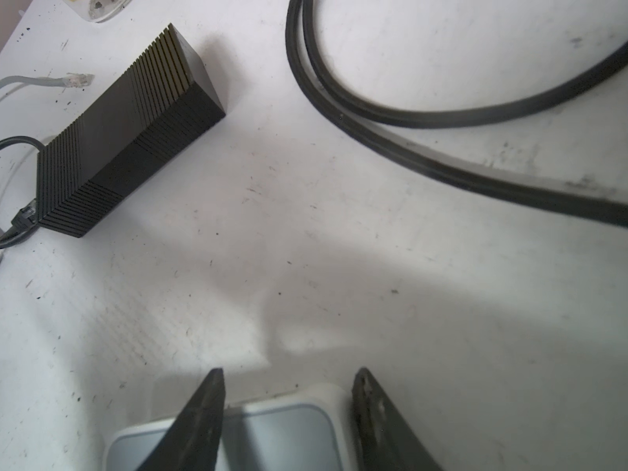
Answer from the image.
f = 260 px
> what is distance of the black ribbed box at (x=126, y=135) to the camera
approximately 150 millimetres
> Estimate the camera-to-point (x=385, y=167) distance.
approximately 120 millimetres
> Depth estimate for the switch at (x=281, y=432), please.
approximately 86 millimetres
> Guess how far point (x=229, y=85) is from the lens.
approximately 170 millimetres
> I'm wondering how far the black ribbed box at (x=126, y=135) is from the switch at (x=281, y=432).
approximately 168 millimetres
